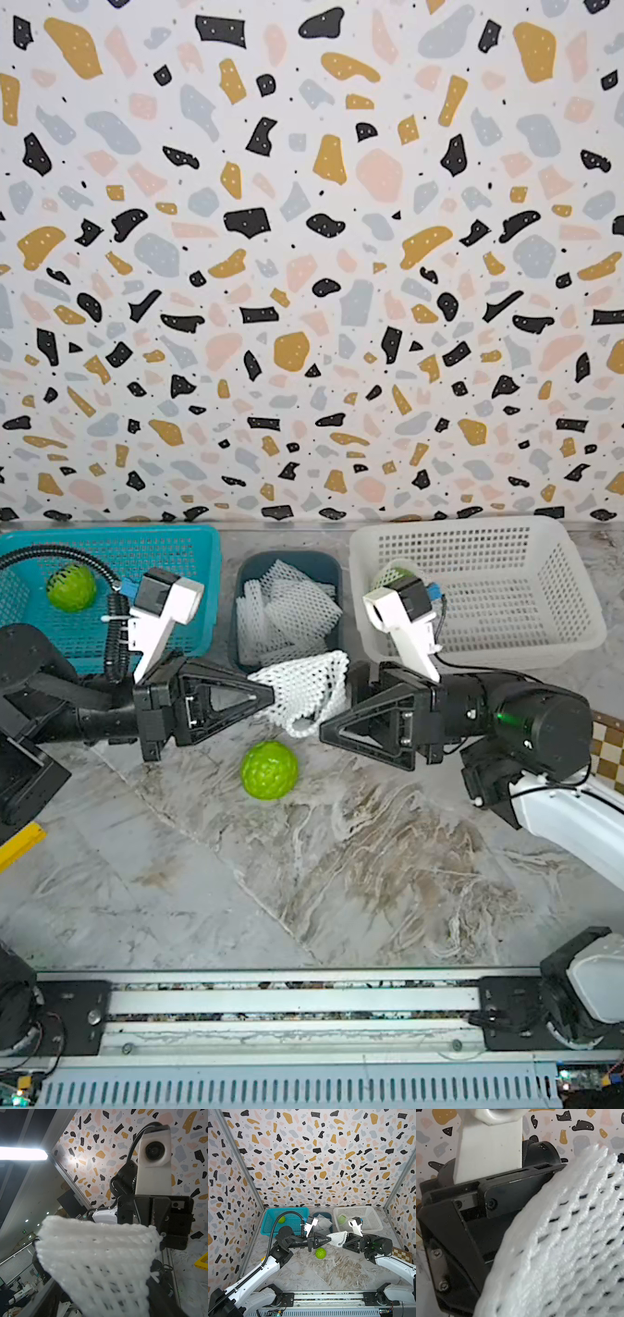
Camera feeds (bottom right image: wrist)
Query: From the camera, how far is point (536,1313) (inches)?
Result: Depth: 4.0 in.
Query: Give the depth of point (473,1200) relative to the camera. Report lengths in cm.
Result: Roughly 18.0 cm from the viewpoint.
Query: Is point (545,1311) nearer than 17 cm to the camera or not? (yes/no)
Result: yes
